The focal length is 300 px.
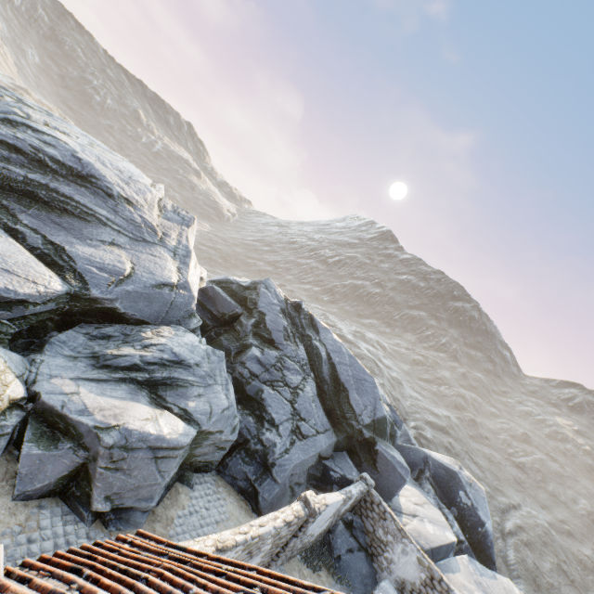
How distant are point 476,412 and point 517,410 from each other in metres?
18.5

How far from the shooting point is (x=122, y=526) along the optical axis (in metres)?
8.10

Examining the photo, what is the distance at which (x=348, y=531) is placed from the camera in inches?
527

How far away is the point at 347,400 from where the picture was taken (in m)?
17.5

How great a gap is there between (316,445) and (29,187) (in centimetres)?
1609

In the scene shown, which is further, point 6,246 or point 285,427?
point 285,427

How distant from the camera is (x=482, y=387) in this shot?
7012 cm

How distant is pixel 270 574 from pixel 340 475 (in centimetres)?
1271

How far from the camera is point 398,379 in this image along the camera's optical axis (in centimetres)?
5059

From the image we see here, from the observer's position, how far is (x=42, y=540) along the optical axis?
6.74 metres

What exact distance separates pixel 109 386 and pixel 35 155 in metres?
10.3

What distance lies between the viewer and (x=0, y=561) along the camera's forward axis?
370 cm

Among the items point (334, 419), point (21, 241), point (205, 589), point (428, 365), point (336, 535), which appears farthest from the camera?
point (428, 365)

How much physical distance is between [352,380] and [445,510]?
9.92 meters

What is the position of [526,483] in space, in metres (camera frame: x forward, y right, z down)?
(44.84, 34.68, 28.10)

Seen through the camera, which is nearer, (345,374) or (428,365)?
(345,374)

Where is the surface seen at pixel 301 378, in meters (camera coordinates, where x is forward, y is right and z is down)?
(16.31, 0.23, 4.46)

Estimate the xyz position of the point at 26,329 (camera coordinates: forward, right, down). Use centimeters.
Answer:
(962, -877, 104)

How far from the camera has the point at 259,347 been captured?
1611 cm

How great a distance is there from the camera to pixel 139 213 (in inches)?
583

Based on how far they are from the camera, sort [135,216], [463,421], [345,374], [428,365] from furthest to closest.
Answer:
[428,365], [463,421], [345,374], [135,216]

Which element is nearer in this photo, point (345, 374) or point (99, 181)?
point (99, 181)

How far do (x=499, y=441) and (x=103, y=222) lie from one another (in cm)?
6605
